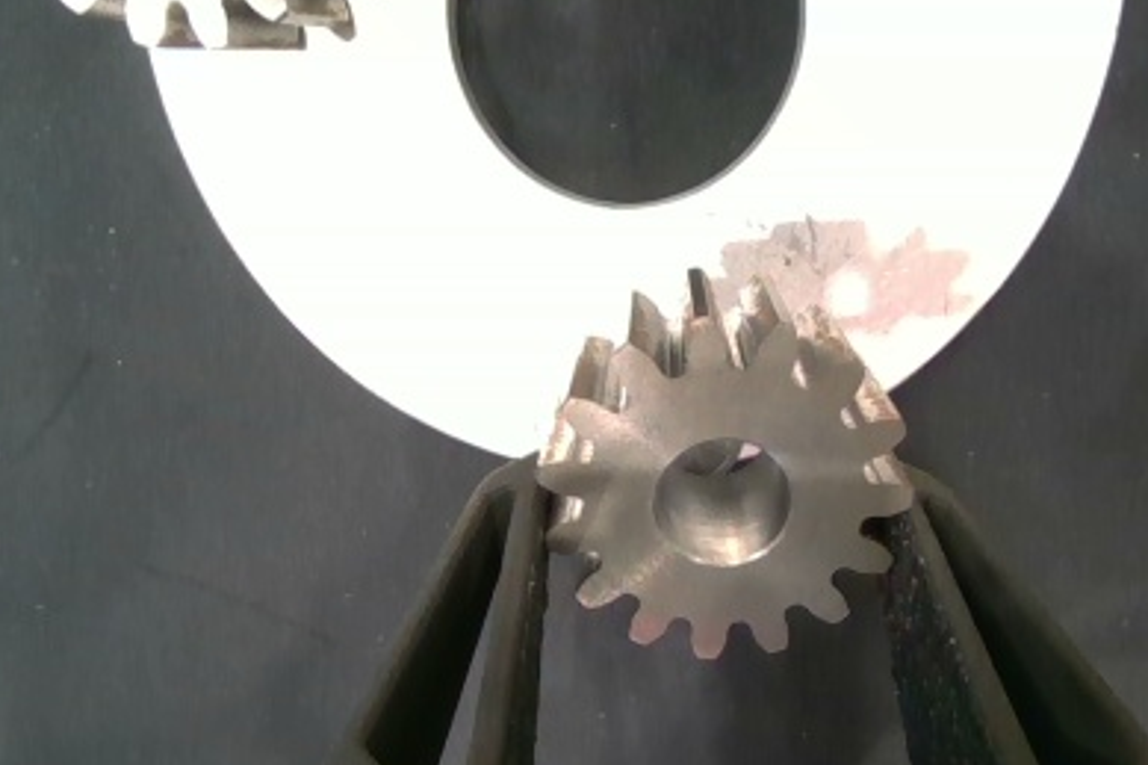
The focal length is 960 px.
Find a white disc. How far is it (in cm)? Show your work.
Pixel: (447, 273)
Edge pixels: (219, 221), (1043, 221)
Span in pixels = 1043 - 219 = 824 px
Real span ≈ 12.6 cm
Depth = focal length · real span / span in pixels = 960 · 12.6 / 824 = 14.7 cm
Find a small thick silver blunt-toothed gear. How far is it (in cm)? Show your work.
Pixel: (718, 465)
Edge pixels: (665, 631), (793, 316)
Span in pixels = √((793 - 665)² + (631 - 316)²) = 340 px
Real span ≈ 3.9 cm
Depth = focal length · real span / span in pixels = 960 · 3.9 / 340 = 11.0 cm
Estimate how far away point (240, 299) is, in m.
0.160
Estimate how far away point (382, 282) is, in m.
0.151
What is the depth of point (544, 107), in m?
0.146
